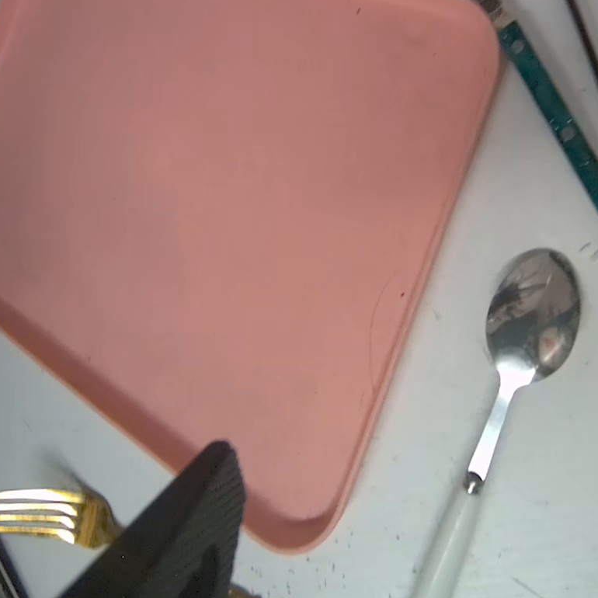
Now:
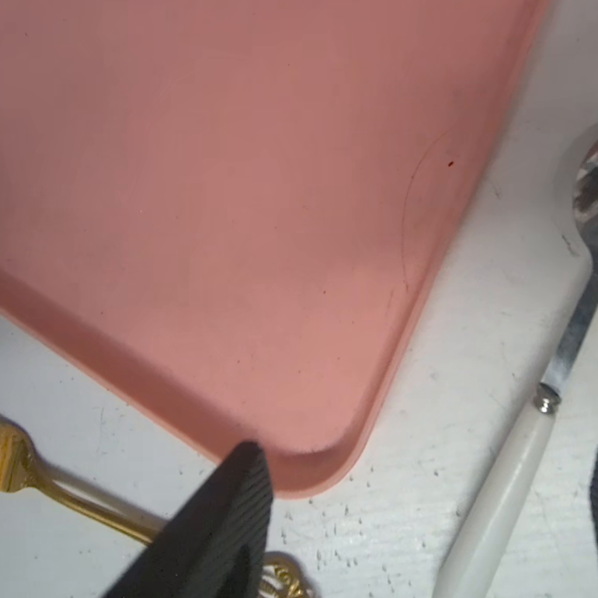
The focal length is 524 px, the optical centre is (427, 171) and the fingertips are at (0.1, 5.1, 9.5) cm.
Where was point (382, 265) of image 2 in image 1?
[355, 371]
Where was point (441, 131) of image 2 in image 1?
[394, 270]
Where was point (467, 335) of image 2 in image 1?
[418, 427]
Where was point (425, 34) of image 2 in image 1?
[382, 198]
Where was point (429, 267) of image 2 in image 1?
[386, 372]
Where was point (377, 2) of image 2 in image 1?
[350, 175]
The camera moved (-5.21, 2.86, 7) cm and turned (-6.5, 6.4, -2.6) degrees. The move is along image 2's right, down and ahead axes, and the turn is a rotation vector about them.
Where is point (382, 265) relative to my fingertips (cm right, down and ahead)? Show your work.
Same point in image 1: (355, 371)
Lens distortion: small
With the camera's turn undone = (355, 371) rotated by (6.5, -6.4, 2.6) degrees = (290, 304)
Parallax in x = 290 − 382 = -92 px
Pixels from centre = 290 − 427 = -137 px
Depth = (focal length × move right − pixels from centre × move ahead) / parallax = (524 × (-5.21) − (-137) × 7) / (-92) = (-2730.04 − (-959)) / (-92) = -1771.04 / (-92) = 19.3 cm
Right of the camera ≈ -1.6 cm
Down from the camera ≈ 3.2 cm
From the fingertips = (right, down, depth) − fingertips = (-1.6, 3.2, 19.3) − (0.1, 5.1, 9.5) = (-1.7, -1.9, 9.8) cm
Would the fingertips close on that exact spot? no
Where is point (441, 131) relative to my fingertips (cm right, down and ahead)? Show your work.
Same point in image 1: (394, 270)
Lens distortion: small
With the camera's turn undone = (394, 270) rotated by (6.5, -6.4, 2.6) degrees = (332, 207)
Parallax in x = 332 − 441 = -109 px
Pixels from centre = 332 − 427 = -95 px
Depth = (focal length × move right − pixels from centre × move ahead) / parallax = (524 × (-5.21) − (-95) × 7) / (-109) = (-2730.04 − (-665)) / (-109) = -2065.04 / (-109) = 18.9 cm
Right of the camera = (x − centre x) × depth / focal length = (441 − 427) × 18.9 / 524 = 0.5 cm
Down from the camera = (y − centre y) × depth / focal length = (131 − 171) × 18.9 / 524 = -1.4 cm
From the fingertips = (right, down, depth) − fingertips = (0.5, -1.4, 18.9) − (0.1, 5.1, 9.5) = (0.4, -6.5, 9.4) cm
Would the fingertips close on that exact spot? no
